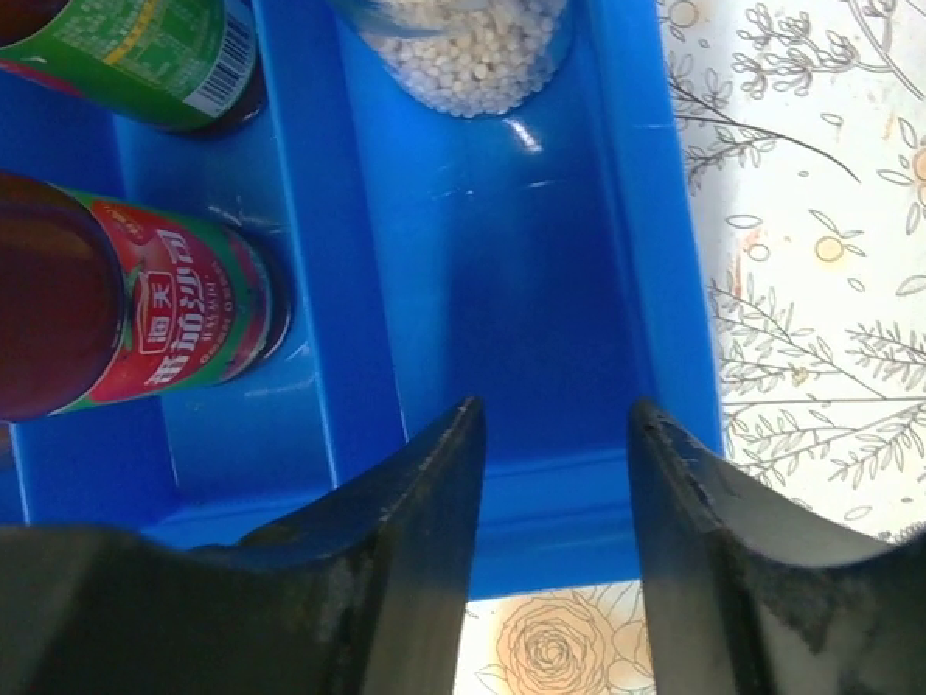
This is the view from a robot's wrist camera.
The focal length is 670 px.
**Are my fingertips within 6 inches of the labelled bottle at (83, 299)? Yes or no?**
yes

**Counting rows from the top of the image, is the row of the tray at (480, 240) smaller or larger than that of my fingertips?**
smaller

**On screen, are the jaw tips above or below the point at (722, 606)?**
above

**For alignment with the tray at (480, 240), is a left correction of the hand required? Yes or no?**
yes

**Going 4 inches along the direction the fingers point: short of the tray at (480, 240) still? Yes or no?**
no

